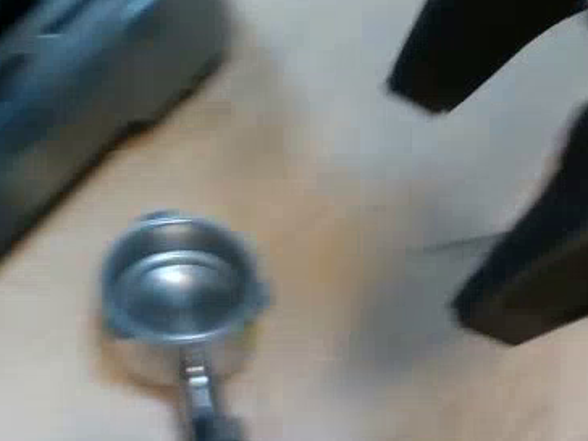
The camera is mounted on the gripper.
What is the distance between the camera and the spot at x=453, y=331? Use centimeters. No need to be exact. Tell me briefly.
About 40 centimeters.
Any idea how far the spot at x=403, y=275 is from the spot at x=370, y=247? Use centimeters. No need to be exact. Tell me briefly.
Somewhere around 2 centimeters.
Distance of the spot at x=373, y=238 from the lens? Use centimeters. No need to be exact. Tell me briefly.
Estimated at 42 centimeters.
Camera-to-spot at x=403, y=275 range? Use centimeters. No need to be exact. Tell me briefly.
The depth is 41 centimeters.
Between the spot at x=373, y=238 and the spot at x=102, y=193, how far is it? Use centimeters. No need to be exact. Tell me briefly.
Around 12 centimeters, point to point.
